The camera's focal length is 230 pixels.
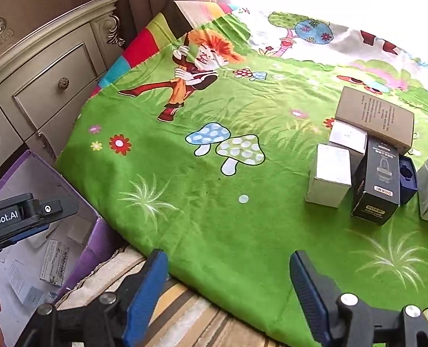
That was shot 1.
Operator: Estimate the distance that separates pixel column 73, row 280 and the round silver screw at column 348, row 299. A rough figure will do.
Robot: roughly 24 centimeters
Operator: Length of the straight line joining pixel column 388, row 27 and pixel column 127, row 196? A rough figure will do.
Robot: roughly 69 centimeters
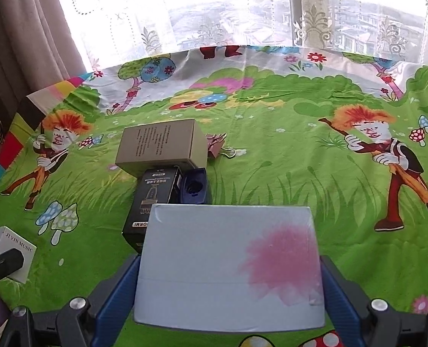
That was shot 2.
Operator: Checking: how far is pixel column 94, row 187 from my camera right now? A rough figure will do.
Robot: roughly 30 centimeters
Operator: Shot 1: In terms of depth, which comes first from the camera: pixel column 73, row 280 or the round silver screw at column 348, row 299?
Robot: the round silver screw at column 348, row 299
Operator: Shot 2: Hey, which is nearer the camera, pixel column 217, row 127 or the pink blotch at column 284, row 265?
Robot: the pink blotch at column 284, row 265
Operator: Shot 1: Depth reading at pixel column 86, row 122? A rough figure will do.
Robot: roughly 30 centimeters
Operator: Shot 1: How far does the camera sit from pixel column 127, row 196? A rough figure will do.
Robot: roughly 24 centimeters
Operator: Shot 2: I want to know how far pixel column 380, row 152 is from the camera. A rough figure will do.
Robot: roughly 25 centimeters
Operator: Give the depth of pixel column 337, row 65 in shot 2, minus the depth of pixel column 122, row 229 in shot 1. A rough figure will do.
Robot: 21 centimeters
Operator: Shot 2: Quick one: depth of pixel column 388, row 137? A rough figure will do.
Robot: roughly 27 centimeters
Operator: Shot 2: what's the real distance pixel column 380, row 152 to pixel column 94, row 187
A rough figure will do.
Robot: roughly 40 centimeters
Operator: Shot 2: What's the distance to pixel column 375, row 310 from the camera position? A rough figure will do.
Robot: roughly 6 centimeters
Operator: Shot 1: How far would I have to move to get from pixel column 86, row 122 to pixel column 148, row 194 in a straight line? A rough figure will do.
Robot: roughly 17 centimeters
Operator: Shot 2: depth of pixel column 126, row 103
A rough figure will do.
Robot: roughly 52 centimeters
